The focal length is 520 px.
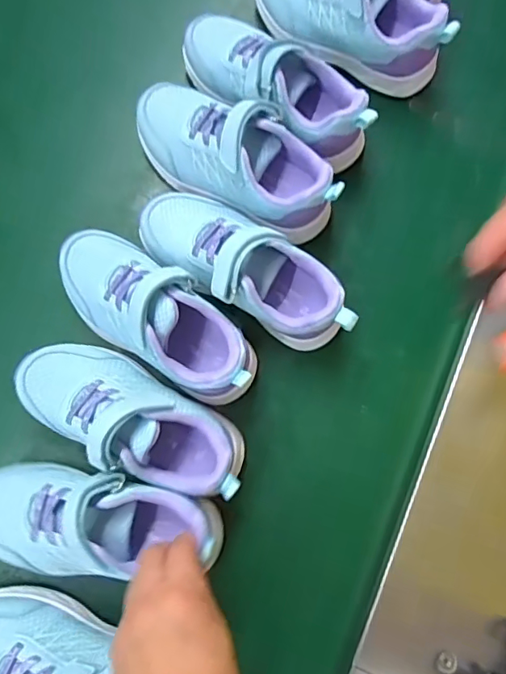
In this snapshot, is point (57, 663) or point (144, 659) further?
point (57, 663)

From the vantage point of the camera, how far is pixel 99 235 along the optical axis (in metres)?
0.425

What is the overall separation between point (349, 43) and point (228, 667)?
0.490m

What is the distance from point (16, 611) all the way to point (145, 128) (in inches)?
15.70

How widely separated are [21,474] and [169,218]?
0.758 feet

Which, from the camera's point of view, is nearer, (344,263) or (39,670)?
(39,670)

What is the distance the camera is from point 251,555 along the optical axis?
425 mm

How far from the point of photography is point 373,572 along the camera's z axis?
43.8cm

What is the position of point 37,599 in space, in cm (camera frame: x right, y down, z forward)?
(-16.6, 20.3, 39.7)

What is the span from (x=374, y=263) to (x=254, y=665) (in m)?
0.345

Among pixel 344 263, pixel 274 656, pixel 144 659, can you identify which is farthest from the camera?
pixel 344 263

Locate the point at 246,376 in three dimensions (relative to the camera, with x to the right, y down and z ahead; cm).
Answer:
(-0.5, 2.8, 37.0)

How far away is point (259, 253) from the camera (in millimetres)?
390

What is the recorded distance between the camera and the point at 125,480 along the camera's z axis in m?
0.371

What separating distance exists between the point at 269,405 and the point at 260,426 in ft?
0.067

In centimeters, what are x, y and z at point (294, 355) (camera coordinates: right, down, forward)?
(3.6, 1.6, 44.6)

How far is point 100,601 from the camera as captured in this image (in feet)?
1.368

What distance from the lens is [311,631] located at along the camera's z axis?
0.414 metres

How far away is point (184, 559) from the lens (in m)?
0.319

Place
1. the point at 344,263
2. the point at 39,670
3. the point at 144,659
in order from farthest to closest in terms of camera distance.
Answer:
the point at 344,263
the point at 39,670
the point at 144,659

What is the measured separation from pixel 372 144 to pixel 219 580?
0.404 metres

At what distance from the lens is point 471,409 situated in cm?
48.0

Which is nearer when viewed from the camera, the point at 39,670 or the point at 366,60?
the point at 39,670
